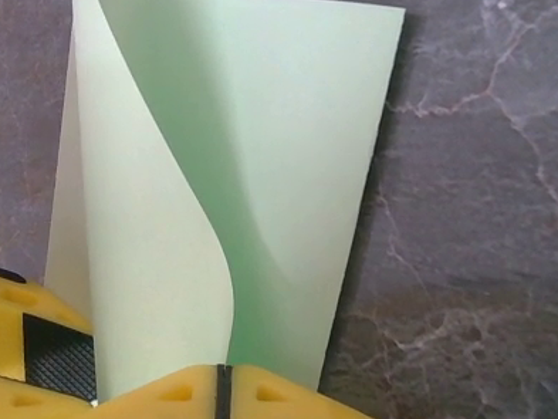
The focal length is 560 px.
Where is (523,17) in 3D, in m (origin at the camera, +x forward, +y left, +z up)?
(0.072, -0.031, 0.024)

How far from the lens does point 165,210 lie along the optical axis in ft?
0.35

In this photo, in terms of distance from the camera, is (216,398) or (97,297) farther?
(97,297)

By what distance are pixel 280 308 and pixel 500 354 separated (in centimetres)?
3.5

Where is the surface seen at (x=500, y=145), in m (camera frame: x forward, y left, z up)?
(0.075, -0.029, 0.008)

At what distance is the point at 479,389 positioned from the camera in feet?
0.26

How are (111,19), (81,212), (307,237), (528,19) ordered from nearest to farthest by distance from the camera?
1. (528,19)
2. (307,237)
3. (111,19)
4. (81,212)

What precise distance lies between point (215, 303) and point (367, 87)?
4.8 centimetres

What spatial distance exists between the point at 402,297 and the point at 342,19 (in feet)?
0.14

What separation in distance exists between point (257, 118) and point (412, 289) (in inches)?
1.48

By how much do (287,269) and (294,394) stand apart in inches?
0.86

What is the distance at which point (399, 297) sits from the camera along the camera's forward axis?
0.09 metres

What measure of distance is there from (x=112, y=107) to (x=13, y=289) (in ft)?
0.21

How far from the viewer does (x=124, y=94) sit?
110 millimetres

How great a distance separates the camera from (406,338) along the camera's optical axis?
0.284 ft

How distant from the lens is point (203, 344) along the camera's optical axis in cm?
10.7

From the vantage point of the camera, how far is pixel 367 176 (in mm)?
88

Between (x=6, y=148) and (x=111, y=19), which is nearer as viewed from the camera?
(x=111, y=19)

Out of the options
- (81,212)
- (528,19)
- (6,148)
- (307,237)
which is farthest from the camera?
(6,148)

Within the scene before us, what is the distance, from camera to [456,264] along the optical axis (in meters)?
0.08

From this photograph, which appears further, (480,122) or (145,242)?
(145,242)

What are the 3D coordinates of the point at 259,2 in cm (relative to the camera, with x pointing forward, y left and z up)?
(9.6, 0.4, 3.6)

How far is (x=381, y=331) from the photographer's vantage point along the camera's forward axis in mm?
89
